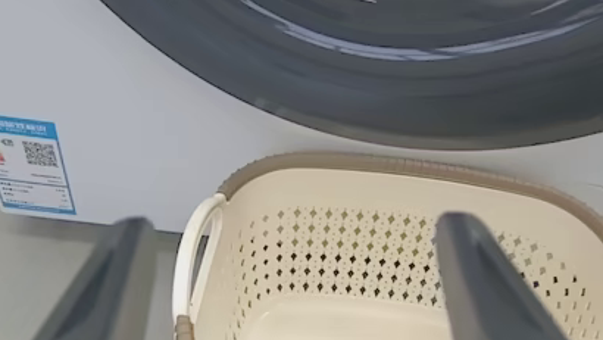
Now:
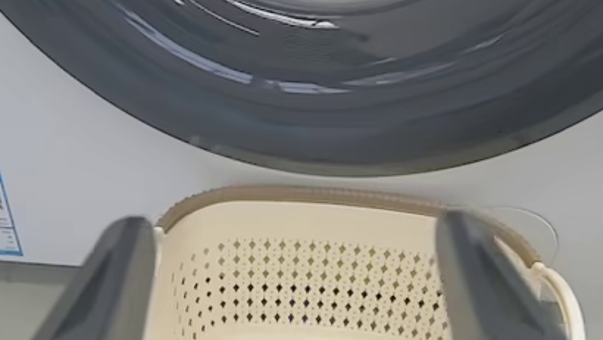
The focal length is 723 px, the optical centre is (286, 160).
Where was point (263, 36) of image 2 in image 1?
out of view
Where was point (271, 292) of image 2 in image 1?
[330, 262]
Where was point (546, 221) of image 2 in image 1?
out of view
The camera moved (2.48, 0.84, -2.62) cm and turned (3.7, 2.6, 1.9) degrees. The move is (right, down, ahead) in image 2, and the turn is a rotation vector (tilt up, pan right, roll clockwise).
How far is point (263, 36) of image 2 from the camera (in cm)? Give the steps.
Match in image 1: out of view, so can't triangulate
Estimated depth ~ 45.0 cm
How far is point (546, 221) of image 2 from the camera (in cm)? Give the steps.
Match in image 1: out of view, so can't triangulate
Estimated depth ~ 58.7 cm
